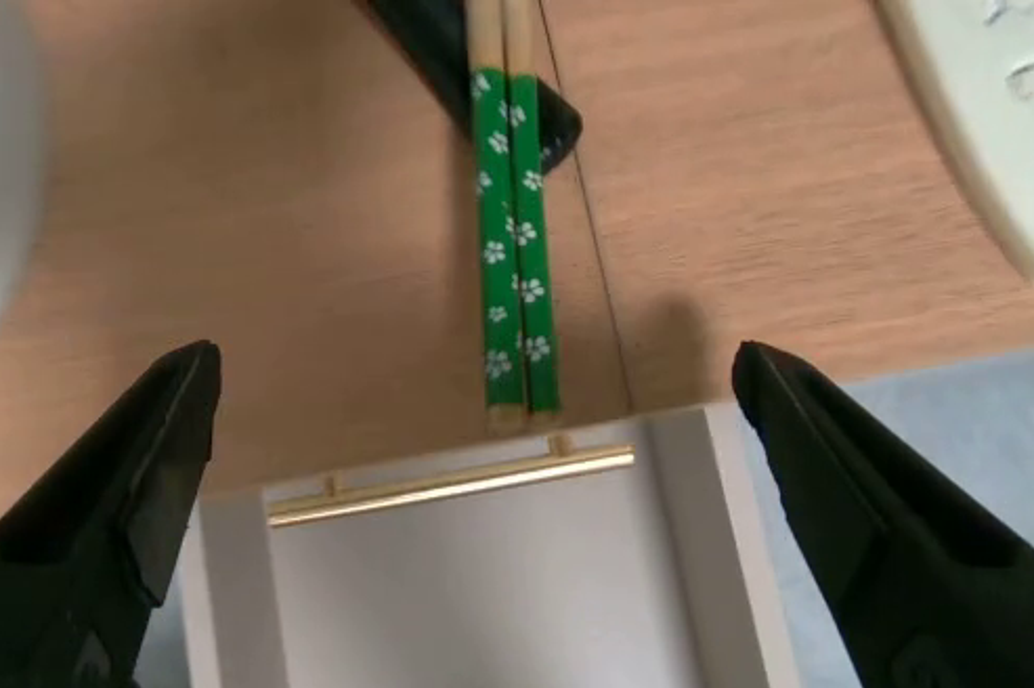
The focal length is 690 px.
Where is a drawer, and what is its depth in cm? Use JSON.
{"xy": [548, 607], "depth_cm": 53.2}
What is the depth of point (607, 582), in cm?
53.2
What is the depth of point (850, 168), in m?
0.150
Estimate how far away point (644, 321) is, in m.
0.151
